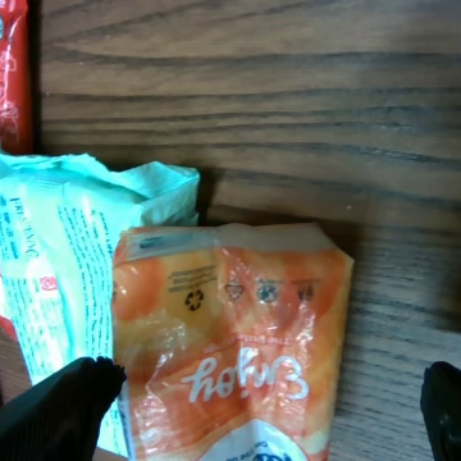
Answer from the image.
To drag a selection box from the center of the orange packet near [233, 346] to the center of the teal packet near [51, 243] in top-origin pixel coordinates, would the y displacement be negative or positive? negative
If the teal packet near [51, 243] got shoved away from the orange packet near [233, 346], would it move to the right from the camera's view? no
After a pan to centre the teal packet near [51, 243] that stops halfway, on which side of centre does the teal packet near [51, 243] remain, right or left? left
